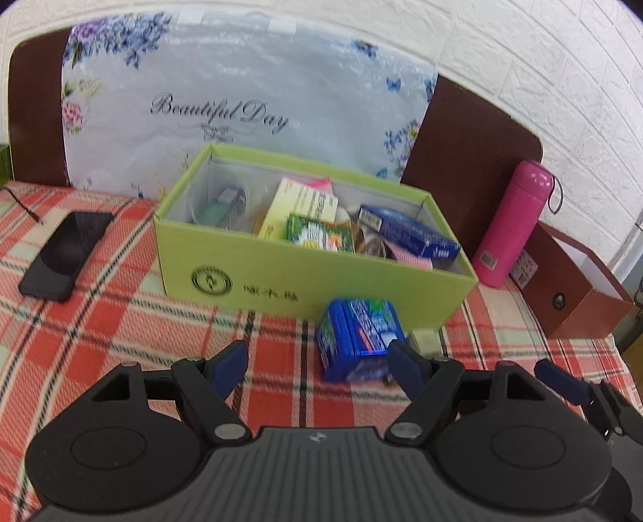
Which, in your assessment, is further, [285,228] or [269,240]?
[285,228]

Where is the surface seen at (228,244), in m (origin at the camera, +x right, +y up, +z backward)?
(-0.064, 0.020, -0.209)

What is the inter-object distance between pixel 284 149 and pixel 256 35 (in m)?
0.145

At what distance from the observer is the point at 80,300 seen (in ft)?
0.701

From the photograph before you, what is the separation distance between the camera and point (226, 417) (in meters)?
0.065

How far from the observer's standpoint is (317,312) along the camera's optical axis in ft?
0.877

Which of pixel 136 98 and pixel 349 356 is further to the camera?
pixel 136 98

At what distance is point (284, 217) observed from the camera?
11.17 inches

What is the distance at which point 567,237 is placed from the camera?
1.459 feet

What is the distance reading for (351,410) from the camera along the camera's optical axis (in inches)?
8.75

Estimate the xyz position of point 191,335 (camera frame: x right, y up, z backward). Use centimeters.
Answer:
(-10.5, -5.4, -23.1)

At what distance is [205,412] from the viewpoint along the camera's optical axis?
66 mm

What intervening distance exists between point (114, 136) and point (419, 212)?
0.420m

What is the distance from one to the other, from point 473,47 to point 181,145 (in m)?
0.395

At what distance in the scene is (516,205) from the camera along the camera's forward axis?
0.339 metres

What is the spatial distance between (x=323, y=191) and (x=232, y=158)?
114mm

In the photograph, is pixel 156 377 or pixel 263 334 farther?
pixel 263 334

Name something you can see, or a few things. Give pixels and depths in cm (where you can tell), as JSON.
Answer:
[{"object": "brown open box", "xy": [575, 289]}, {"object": "blue packet", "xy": [356, 339], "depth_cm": 21.0}, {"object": "pink bottle", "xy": [515, 225], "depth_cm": 35.0}, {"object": "floral plastic bag", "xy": [241, 92], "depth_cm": 28.7}, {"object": "green open box", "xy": [281, 277], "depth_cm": 23.4}, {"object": "black phone", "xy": [66, 255], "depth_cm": 23.4}]
